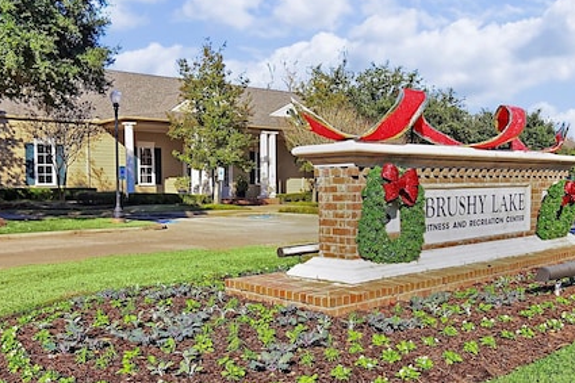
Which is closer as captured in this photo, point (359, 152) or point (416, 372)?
point (416, 372)

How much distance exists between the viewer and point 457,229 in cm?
792

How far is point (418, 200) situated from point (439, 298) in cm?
137

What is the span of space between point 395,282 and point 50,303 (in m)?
3.61

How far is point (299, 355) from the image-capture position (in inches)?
178

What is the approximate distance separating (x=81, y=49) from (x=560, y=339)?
15.2 m

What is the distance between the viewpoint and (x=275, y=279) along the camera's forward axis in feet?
21.9

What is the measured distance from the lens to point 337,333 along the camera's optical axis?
5045mm

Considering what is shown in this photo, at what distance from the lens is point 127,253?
39.0ft

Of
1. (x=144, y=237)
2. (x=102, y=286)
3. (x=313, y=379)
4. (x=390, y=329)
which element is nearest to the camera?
(x=313, y=379)

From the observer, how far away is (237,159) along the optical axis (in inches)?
1040

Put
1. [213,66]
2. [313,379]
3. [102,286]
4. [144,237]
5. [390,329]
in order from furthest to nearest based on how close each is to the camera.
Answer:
[213,66] → [144,237] → [102,286] → [390,329] → [313,379]

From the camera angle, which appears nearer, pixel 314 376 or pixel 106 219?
pixel 314 376

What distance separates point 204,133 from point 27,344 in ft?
70.2

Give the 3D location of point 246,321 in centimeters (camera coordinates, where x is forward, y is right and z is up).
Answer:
(541, -34, -110)

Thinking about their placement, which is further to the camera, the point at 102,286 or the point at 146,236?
the point at 146,236

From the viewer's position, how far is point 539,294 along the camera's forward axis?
6.74 meters

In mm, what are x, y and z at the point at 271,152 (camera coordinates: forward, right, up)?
(30769, -779, 1911)

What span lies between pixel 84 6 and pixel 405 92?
12.4 m

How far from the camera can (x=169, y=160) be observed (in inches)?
1184

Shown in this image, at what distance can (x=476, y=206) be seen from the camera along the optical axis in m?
8.21

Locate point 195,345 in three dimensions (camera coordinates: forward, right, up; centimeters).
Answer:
(473, -68, -114)

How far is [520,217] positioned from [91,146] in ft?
74.0
